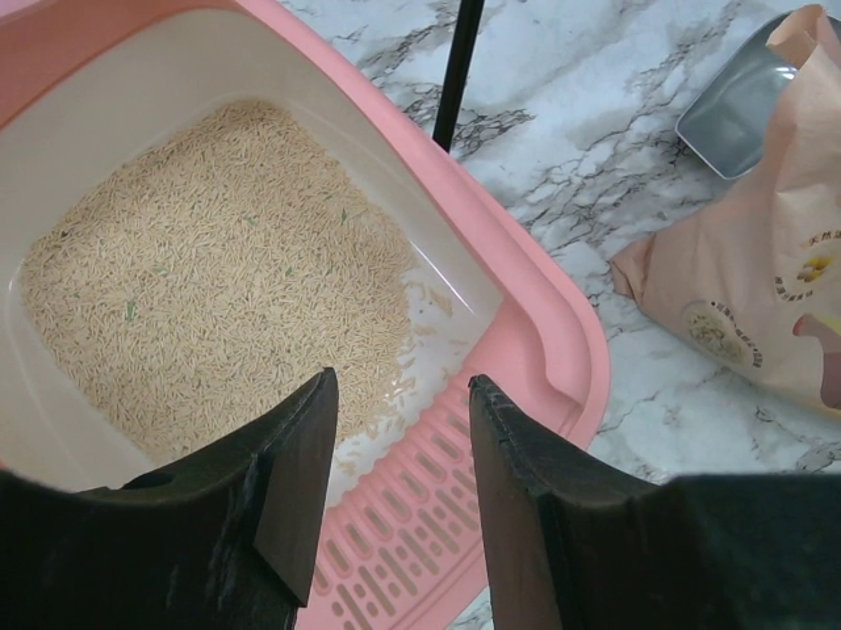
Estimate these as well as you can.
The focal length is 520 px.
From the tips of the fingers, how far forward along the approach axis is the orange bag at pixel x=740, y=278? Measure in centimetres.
about 10.5 centimetres
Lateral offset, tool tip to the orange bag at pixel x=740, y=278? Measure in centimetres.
right by 17.0 centimetres
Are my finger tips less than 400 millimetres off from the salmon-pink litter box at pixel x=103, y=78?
yes
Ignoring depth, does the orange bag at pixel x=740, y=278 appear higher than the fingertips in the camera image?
yes
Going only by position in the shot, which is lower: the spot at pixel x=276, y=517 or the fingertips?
the spot at pixel x=276, y=517
